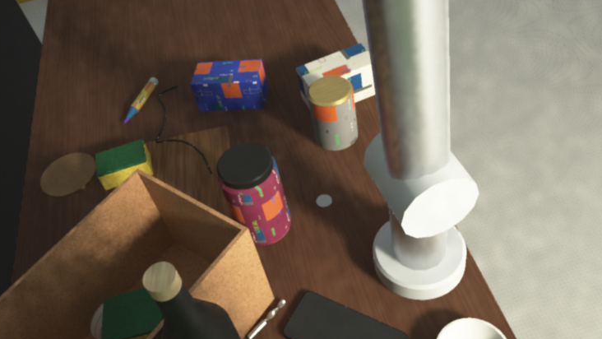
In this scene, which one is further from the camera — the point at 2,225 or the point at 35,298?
the point at 2,225

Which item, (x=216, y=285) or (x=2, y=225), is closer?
(x=216, y=285)

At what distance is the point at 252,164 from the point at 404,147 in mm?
256

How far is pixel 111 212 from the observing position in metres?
0.77

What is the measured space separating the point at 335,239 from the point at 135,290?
0.982 feet

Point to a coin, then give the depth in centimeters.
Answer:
(324,201), 91.5 centimeters

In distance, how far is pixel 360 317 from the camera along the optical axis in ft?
2.53

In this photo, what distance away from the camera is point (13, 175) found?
1683 millimetres

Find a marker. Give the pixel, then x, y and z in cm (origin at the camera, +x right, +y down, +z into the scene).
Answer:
(141, 98), at (-31.4, -14.0, 113.5)

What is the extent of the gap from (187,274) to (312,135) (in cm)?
32.7

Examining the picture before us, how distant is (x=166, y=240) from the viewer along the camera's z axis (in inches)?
34.91

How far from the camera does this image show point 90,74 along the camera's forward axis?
48.89 inches

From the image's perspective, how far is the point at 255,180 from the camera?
2.528 feet

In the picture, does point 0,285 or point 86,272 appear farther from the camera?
point 0,285

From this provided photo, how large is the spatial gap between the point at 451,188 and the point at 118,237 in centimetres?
45.3

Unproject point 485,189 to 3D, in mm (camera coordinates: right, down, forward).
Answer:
(583, 64, 1842)

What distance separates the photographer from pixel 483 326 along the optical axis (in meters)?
0.72

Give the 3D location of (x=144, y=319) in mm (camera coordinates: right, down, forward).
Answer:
(-190, 182, 702)

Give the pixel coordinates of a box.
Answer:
[229,85]

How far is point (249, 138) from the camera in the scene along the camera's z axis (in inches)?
40.81
